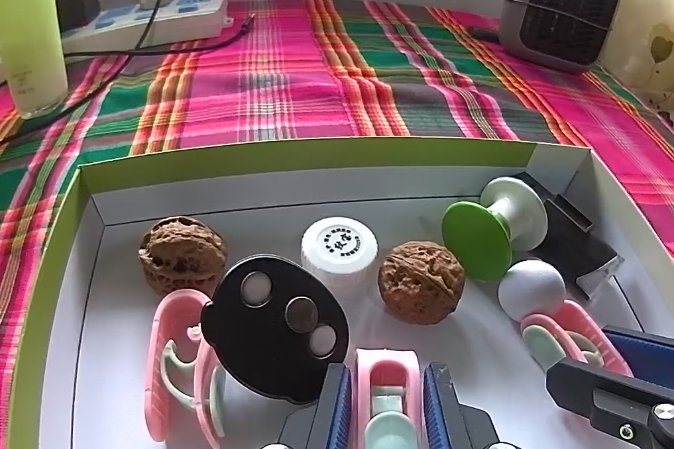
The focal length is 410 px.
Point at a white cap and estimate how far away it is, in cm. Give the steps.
Location: (339, 248)
Opposite edges: (301, 254), (377, 254)
Size in the image = 377 − 301 = 76 px
Physical size ≈ 2.6 cm
Depth = focal length × physical size / size in the image = 410 × 2.6 / 76 = 14.0 cm
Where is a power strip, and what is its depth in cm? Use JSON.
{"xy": [188, 17], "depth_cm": 26.5}
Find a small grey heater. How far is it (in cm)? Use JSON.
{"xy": [560, 2], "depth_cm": 29.7}
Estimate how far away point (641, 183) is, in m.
0.248
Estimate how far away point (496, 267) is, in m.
0.152
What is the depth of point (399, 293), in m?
0.135
